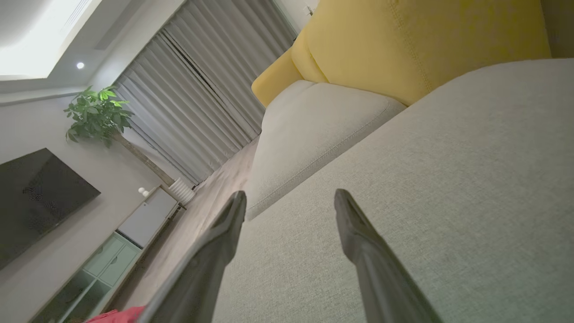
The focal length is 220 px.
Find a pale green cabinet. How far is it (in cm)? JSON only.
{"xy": [117, 250], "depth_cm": 199.2}
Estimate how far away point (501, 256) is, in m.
0.16
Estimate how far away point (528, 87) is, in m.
0.26
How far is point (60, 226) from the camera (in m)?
1.99
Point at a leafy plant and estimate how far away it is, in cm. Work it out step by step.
Location: (96, 114)
Opposite edges: (71, 140), (119, 99)
Size in pixels = √((119 - 71)² + (140 - 99)²) = 63 px
True size ≈ 76.1 cm
Depth = focal length × true size / size in pixels = 220 × 76.1 / 63 = 265.7 cm
